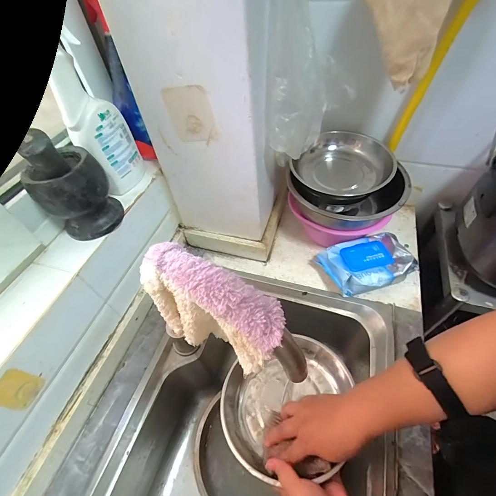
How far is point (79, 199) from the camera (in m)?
0.384
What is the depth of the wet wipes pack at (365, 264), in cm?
59.0
